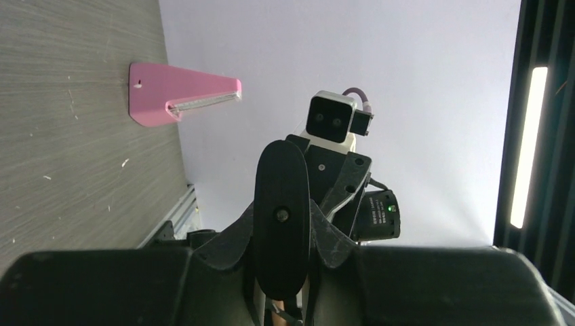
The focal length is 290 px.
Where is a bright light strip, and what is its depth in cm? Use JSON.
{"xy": [540, 71], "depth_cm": 200.5}
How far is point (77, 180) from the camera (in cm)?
38.5
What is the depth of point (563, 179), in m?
1.959
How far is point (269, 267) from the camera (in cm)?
7.9
